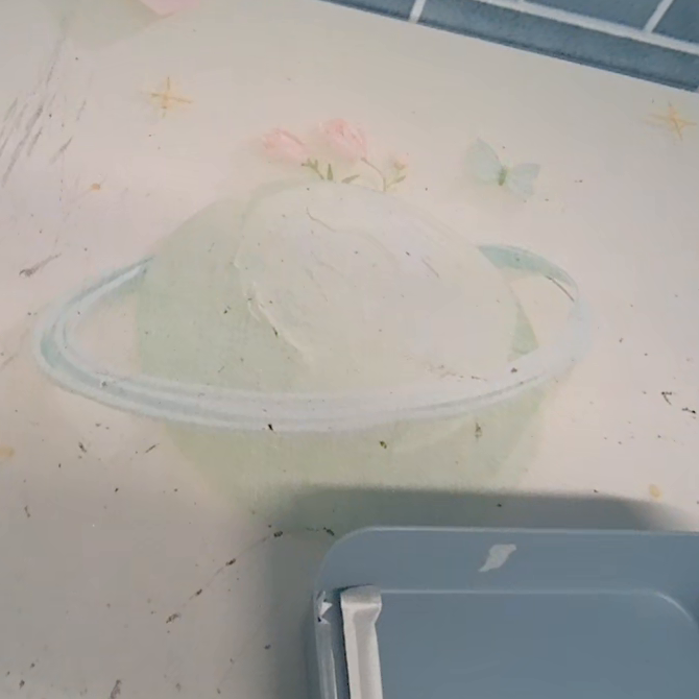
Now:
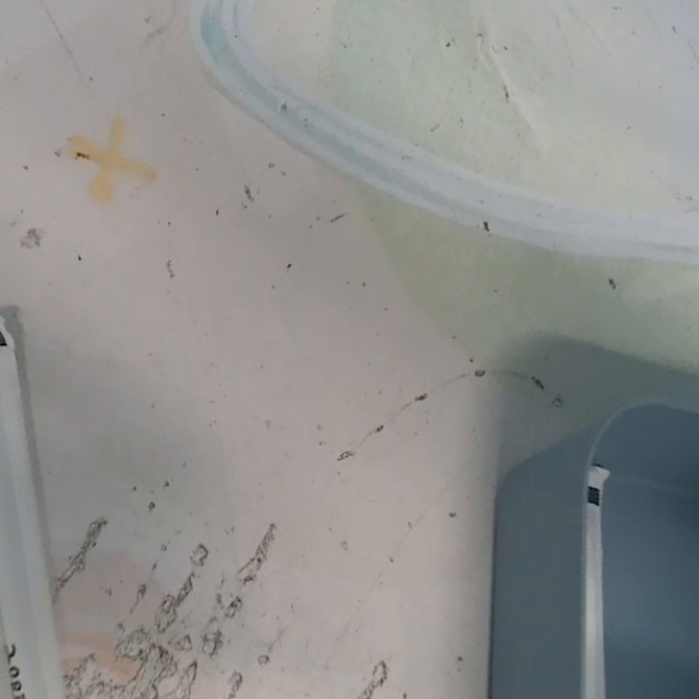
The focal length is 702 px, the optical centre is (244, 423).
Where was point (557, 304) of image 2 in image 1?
[337, 468]
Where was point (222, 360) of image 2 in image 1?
[69, 567]
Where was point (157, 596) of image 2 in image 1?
out of view
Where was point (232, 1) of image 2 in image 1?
[61, 325]
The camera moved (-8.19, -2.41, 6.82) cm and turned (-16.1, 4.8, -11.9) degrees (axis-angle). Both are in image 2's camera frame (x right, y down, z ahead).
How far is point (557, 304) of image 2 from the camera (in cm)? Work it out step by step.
In image 1: (337, 468)
Lens distortion: small
Without the rotation = (337, 468) rotated by (16.1, -4.8, 11.9) degrees = (288, 283)
Parallax in x = 288 - 557 = -269 px
Pixels from centre = 288 - 244 = 44 px
Depth = (focal length × move right - pixels from centre × move ahead) / parallax = (702 × (-8.19) - 44 × 6.82) / (-269) = (-5749.38 - 300.08) / (-269) = -6049.46 / (-269) = 22.5 cm
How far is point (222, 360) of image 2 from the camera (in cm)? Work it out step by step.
In image 1: (69, 567)
Lens distortion: small, but non-square pixels can throw off triangulation
Depth by eye ≈ 18.8 cm
